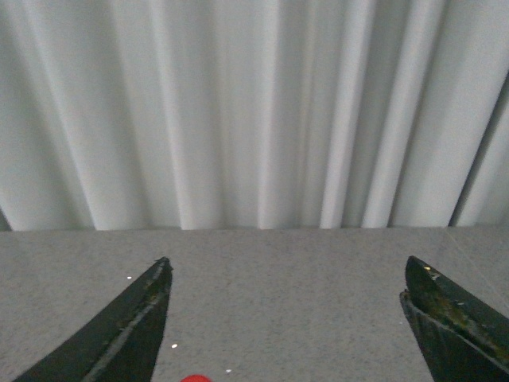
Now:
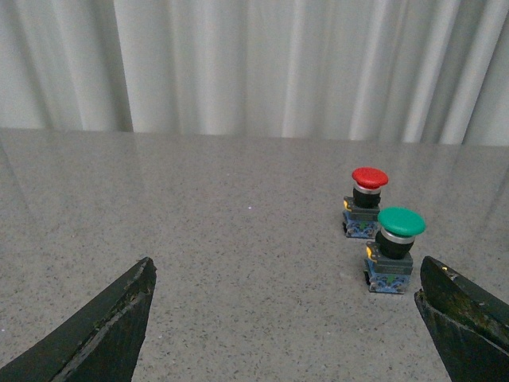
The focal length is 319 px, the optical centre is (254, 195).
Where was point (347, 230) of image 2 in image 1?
out of view
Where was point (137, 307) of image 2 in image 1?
on the gripper
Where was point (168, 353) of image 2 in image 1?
out of view
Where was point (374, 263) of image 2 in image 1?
out of view
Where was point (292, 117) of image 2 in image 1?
[187, 212]
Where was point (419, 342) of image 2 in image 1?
out of view
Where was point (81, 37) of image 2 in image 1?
out of view
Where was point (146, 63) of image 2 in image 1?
[8, 164]
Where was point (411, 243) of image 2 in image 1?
out of view
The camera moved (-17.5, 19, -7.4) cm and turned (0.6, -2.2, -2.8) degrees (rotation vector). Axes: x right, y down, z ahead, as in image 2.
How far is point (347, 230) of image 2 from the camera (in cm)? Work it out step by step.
Same point in image 1: out of view, so can't triangulate
Estimated depth: about 36.8 cm
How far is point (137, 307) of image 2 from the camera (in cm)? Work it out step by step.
Same point in image 1: it moves with the camera, so can't triangulate
Estimated depth: about 8.5 cm
